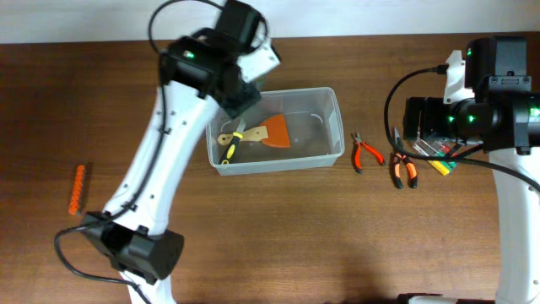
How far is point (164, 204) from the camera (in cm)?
45.2
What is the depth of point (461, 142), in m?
0.581
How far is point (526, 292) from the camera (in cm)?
38.4
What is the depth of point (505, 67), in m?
0.454
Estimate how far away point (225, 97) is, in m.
0.641
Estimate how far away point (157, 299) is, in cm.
58.2
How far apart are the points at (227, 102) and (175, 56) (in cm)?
19.1
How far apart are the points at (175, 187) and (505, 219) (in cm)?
38.0
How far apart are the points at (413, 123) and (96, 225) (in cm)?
46.9
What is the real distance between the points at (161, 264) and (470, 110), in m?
0.433
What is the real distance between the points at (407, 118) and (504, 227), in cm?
22.7
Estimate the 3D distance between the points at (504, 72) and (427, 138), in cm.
15.3
